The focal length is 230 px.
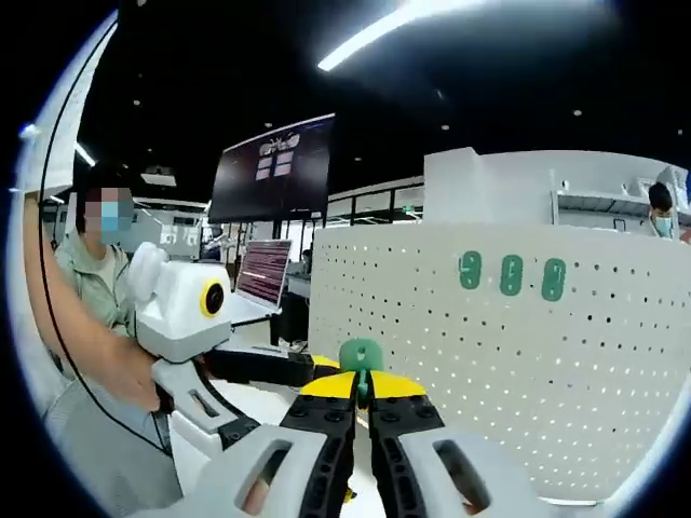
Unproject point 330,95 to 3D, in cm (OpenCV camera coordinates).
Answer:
(-30.9, -190.0, 202.2)

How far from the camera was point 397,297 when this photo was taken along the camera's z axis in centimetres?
32.7

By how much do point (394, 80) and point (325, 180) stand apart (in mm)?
2014

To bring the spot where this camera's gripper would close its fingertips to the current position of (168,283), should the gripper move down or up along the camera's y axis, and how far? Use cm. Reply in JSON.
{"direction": "up", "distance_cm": 4.4}

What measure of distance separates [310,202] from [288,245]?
19.5 centimetres

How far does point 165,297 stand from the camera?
0.342 ft

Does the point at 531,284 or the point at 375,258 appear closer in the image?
the point at 531,284

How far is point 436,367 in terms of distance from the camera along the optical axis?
0.272 metres

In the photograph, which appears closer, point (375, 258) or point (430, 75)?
point (375, 258)

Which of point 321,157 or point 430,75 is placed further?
point 430,75

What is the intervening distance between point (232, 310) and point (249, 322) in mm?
119

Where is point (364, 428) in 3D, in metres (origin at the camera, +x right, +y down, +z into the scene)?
(0.011, 0.308, 0.351)

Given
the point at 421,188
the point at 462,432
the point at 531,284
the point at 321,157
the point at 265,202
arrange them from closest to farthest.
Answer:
the point at 462,432
the point at 531,284
the point at 321,157
the point at 265,202
the point at 421,188

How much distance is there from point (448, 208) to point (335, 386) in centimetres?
290.9

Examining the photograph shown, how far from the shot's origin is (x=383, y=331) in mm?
344

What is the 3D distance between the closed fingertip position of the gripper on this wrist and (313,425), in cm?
7.4

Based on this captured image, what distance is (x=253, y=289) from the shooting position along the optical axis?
810 millimetres

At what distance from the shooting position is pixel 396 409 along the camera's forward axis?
6.9cm

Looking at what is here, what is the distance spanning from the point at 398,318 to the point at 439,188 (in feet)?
9.259

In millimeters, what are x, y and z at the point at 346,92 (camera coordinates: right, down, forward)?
(-137, -1885, 1959)

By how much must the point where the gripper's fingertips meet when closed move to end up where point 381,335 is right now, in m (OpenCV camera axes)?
(0.025, 0.054, 0.219)

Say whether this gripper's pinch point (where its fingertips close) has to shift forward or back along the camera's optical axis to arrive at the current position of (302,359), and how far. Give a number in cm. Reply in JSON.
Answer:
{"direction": "forward", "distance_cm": 5.9}

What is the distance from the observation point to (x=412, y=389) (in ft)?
0.280

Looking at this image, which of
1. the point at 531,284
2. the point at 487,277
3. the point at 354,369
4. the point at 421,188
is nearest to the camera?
the point at 354,369

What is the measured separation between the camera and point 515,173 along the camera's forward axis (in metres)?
2.090

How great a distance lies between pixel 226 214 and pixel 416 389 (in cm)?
92.4

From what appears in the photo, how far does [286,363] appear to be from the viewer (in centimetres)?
17.5
